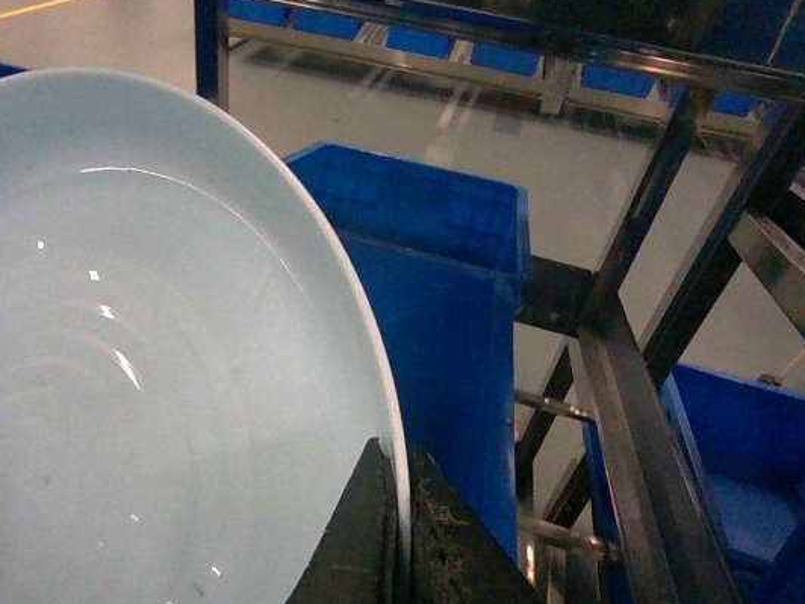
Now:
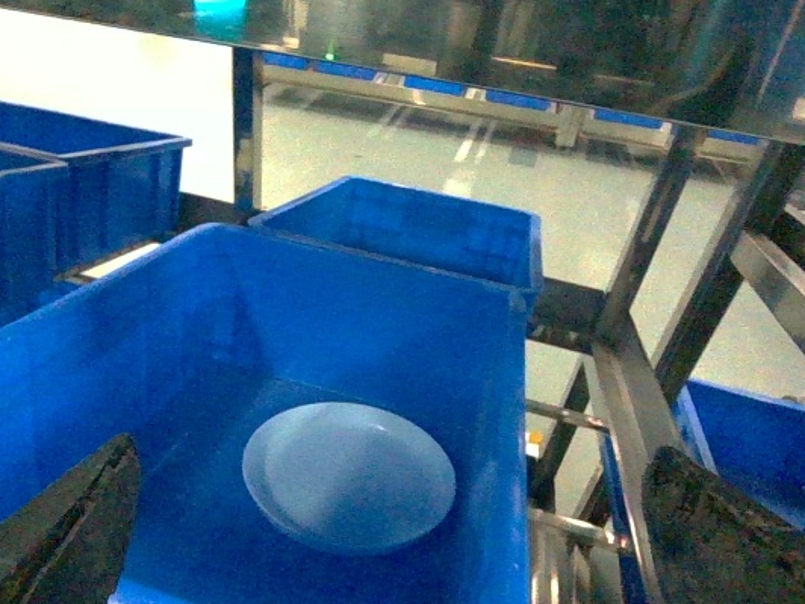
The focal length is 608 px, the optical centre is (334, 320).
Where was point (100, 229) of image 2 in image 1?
hidden
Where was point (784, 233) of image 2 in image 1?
[788, 213]
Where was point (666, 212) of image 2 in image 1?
[661, 187]
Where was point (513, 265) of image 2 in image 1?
[497, 242]
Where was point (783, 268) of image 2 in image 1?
[786, 251]
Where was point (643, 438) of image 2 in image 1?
[632, 432]
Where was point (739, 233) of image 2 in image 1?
[740, 212]
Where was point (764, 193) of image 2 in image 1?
[770, 169]
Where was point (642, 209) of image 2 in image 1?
[636, 184]
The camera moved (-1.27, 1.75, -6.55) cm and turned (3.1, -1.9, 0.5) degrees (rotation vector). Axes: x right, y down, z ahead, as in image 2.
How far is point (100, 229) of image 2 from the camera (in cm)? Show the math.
In image 1: hidden, so can't triangulate
Depth ≈ 95.9 cm
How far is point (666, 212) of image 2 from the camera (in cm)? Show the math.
In image 1: (661, 187)
Lens distortion: small
Without the rotation = (661, 187) rotated by (-3.1, 1.9, -0.5) degrees = (683, 216)
Shift in x = 683 - 666 = 17 px
Pixels from centre = 683 - 334 = 349 px
Depth = (focal length * move right - pixels from centre * move ahead) / shift = (608 * (-1.27) - 349 * (-6.55)) / 17 = (-772.16 - (-2285.95)) / 17 = 1513.79 / 17 = 89.0 cm
